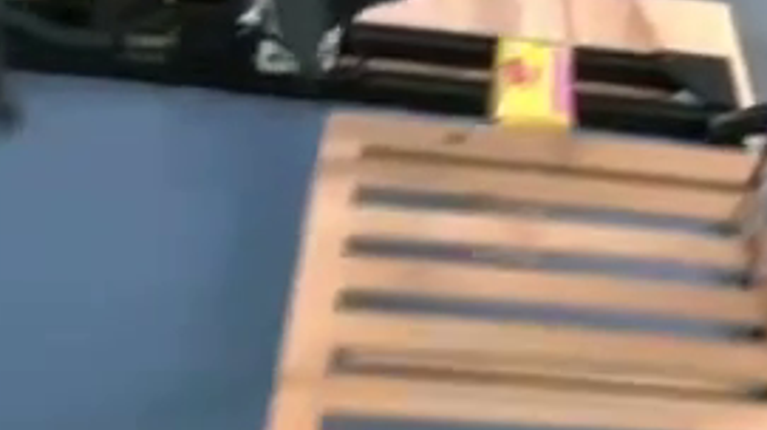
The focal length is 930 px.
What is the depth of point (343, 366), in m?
0.327
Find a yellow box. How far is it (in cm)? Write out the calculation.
Location: (533, 66)
Endpoints: (493, 84), (573, 84)
Size in the image = 573 − 493 = 80 px
Actual size ≈ 4.4 cm
Distance from the camera = focal length × actual size ÷ size in the image = 930 × 4.4 ÷ 80 = 51.2 cm
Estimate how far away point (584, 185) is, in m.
0.392
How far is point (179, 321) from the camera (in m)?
0.530
